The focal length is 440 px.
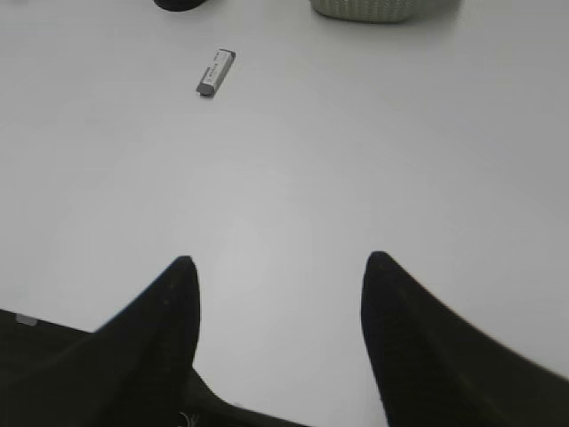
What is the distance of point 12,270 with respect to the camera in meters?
0.394

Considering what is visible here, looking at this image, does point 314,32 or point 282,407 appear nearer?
point 282,407

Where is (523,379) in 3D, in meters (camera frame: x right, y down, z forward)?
(0.035, 0.027, 0.065)

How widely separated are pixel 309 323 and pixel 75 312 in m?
0.199

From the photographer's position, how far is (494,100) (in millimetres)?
413

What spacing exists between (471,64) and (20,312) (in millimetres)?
473

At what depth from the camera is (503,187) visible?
14.89 inches

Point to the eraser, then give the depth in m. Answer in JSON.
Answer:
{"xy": [215, 72], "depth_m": 0.449}

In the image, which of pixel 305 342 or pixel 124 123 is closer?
pixel 305 342

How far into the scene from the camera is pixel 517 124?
1.316 feet

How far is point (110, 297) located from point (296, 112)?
0.785 feet

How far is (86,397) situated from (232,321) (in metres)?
0.303

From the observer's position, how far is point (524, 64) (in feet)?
1.396

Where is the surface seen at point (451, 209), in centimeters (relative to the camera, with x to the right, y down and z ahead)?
(14.1, 1.1, 37.5)

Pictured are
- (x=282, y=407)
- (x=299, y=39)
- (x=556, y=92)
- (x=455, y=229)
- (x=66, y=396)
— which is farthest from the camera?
(x=299, y=39)

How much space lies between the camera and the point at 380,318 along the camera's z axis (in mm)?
104

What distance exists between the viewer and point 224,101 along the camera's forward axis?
17.55 inches

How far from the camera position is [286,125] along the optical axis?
426 millimetres
